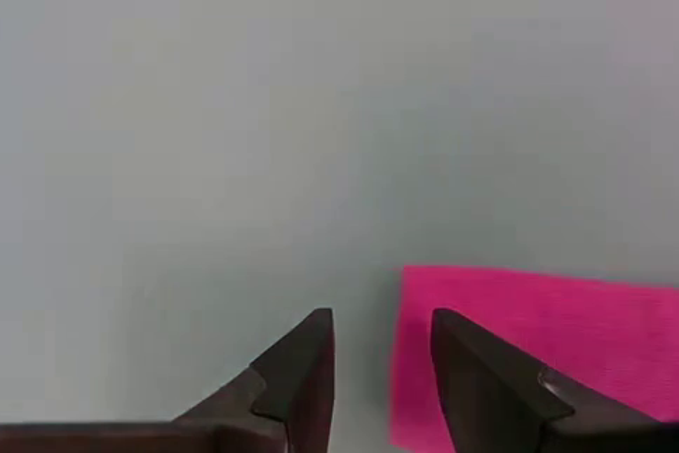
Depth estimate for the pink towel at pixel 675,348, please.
12.1cm
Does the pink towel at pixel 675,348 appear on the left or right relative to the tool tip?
Right
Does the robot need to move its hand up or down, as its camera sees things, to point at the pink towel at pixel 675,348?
Down
